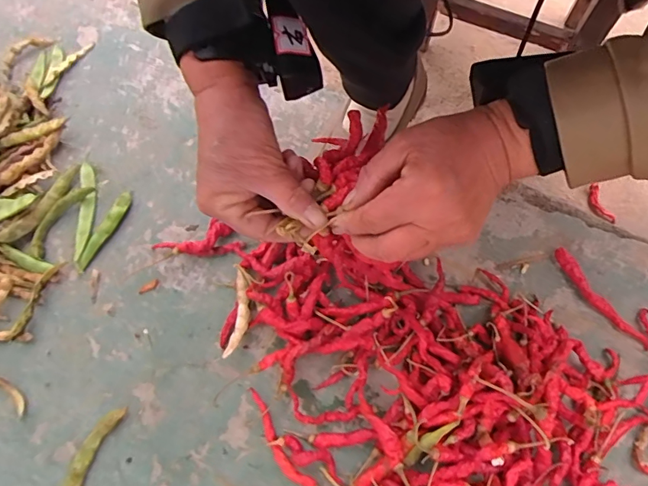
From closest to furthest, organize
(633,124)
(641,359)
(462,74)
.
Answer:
(633,124)
(641,359)
(462,74)

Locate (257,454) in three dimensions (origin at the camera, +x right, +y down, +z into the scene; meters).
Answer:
(-0.059, 0.191, 0.417)

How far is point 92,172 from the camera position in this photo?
54.0 cm

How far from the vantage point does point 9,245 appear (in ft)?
1.680

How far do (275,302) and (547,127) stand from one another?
0.288 metres

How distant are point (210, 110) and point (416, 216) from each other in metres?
0.139

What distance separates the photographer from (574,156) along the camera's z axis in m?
0.250

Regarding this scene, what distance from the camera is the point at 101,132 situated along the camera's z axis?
56.9cm

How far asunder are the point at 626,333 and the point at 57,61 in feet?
2.367

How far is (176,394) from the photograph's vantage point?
449 millimetres

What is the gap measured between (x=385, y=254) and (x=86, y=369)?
35.2 cm

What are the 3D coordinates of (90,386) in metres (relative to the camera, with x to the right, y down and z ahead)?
(-0.222, 0.138, 0.460)

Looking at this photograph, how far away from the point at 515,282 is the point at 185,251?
0.341 metres

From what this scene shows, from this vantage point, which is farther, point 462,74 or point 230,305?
point 462,74

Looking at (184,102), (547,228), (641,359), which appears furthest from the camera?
(184,102)

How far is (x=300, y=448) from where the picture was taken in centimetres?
41.1

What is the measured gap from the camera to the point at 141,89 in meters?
0.585

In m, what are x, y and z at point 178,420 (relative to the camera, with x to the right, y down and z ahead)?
(-0.134, 0.165, 0.440)

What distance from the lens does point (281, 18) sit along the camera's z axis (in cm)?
30.9

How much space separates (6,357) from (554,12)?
878 millimetres

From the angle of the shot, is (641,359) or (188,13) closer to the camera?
(188,13)

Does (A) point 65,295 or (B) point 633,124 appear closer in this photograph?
(B) point 633,124

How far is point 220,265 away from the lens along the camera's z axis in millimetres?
489
